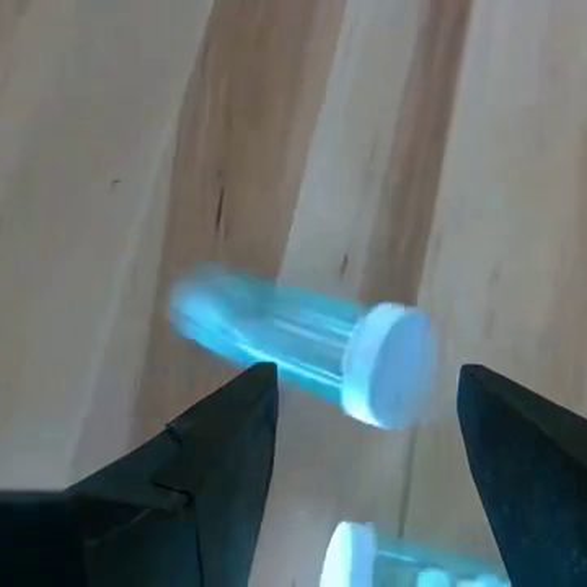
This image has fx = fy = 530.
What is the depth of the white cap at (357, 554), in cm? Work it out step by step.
True span ≈ 1.4 cm
Endpoints: (326, 554), (375, 554)
Span in pixels = 375 - 326 = 49 px
Distance from the camera = focal length · true span / span in pixels = 530 · 1.4 / 49 = 15.1 cm
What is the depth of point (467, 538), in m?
0.16
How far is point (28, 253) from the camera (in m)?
0.16
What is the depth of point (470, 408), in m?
0.10
